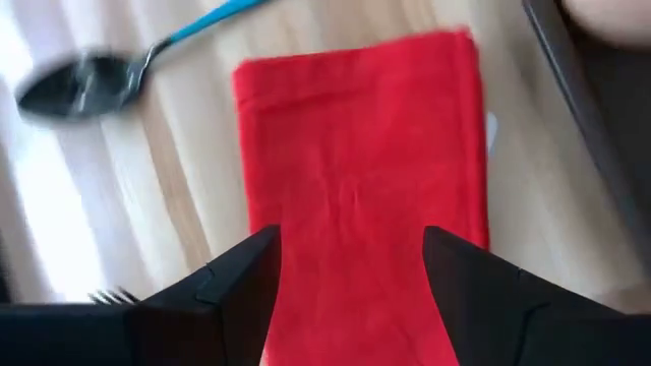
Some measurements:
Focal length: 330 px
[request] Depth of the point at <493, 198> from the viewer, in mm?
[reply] 163
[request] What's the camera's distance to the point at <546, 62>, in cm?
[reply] 15.8
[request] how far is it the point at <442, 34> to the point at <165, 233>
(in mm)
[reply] 180
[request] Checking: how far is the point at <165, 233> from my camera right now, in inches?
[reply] 7.5
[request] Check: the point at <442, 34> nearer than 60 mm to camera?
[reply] No.
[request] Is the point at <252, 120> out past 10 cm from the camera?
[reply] Yes.
